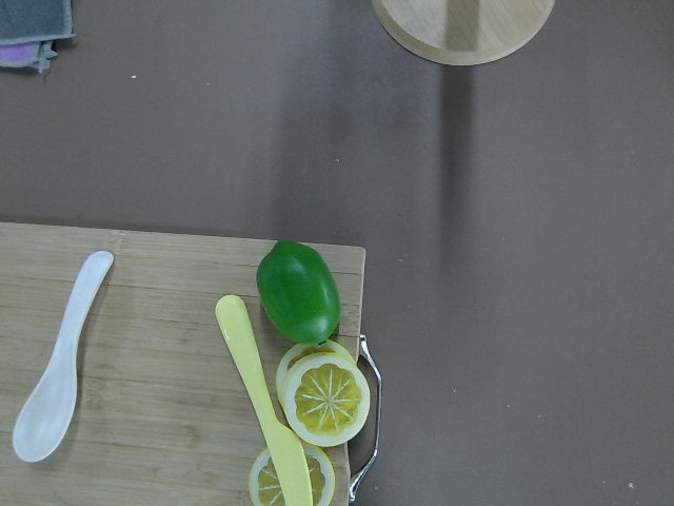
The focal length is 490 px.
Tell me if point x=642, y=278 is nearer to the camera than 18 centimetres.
No
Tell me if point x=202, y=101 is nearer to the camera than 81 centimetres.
Yes
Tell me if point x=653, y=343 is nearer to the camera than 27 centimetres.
No
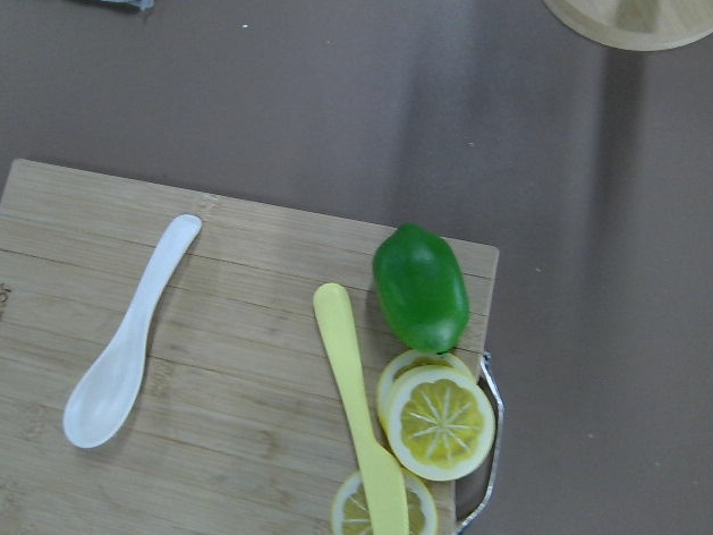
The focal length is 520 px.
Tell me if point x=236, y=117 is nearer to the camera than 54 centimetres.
Yes
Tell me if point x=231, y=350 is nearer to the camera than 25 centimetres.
No
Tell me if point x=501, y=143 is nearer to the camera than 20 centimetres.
No
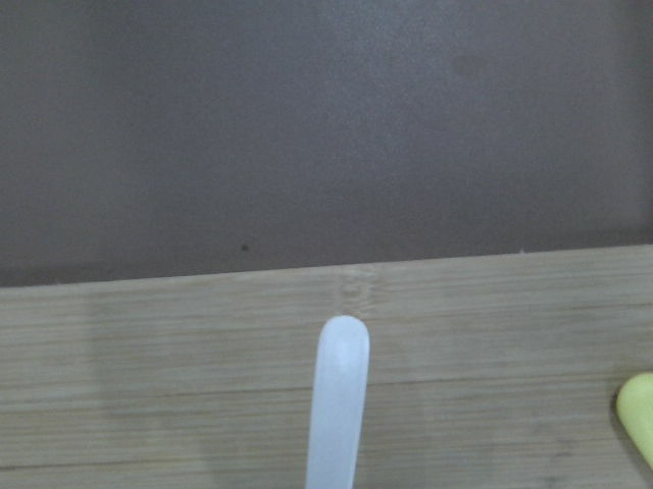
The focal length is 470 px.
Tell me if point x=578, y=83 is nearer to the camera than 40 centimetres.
Yes
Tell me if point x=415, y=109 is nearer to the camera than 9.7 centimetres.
No
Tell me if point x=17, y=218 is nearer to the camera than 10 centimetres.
No
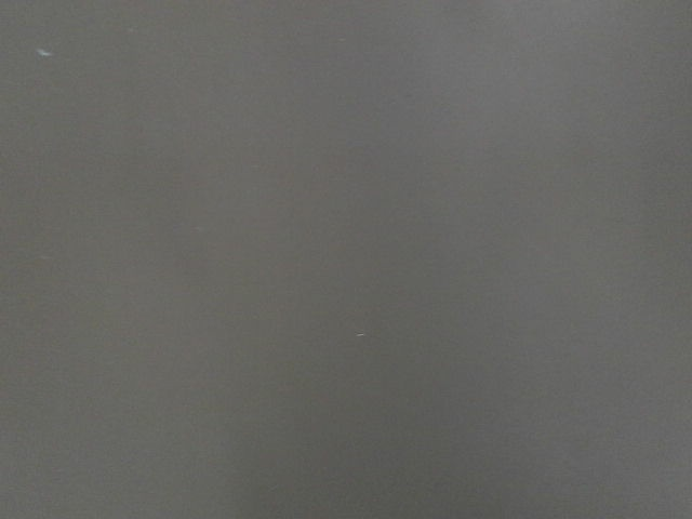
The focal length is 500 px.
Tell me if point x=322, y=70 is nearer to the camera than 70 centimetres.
Yes
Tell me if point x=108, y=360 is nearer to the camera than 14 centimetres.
No
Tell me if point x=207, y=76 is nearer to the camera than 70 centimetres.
Yes
